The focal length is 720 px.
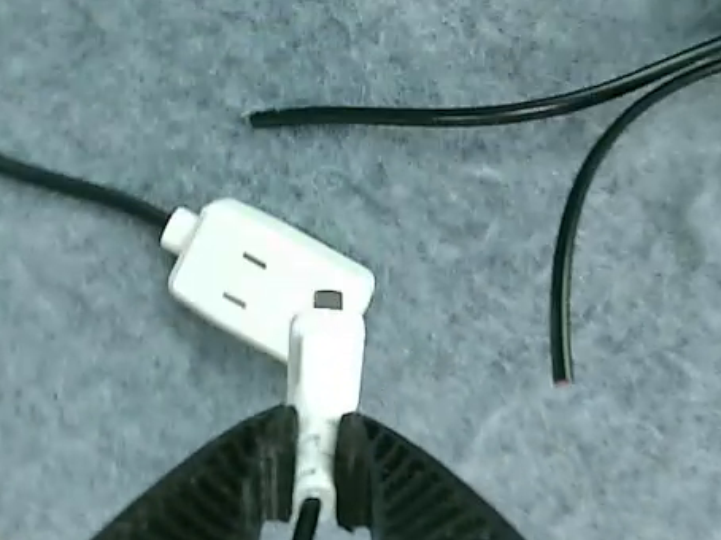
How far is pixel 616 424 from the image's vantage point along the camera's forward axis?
22.1 centimetres

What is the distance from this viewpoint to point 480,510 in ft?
0.327

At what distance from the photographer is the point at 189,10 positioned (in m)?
0.207

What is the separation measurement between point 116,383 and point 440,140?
0.401 feet

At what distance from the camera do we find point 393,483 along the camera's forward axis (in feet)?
0.355

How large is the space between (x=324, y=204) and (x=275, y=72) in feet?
0.130

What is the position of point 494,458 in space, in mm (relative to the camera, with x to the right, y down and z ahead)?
(43, 60, 228)

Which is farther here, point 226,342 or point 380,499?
point 226,342

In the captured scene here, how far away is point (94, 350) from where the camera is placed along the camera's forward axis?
222 mm

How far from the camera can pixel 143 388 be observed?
0.224 meters

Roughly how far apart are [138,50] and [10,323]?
0.297 ft

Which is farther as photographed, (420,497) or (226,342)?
(226,342)

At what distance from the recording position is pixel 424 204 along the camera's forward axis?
0.213 m

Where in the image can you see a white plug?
(326,354)

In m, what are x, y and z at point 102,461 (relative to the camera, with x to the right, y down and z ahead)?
(-0.080, 0.060, 0.227)

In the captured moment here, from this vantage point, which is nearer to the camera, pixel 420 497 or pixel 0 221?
pixel 420 497

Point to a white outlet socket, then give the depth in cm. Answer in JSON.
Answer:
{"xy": [248, 280], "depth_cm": 18.8}

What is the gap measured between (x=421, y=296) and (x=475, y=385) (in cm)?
3.3

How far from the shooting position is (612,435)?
0.222 metres
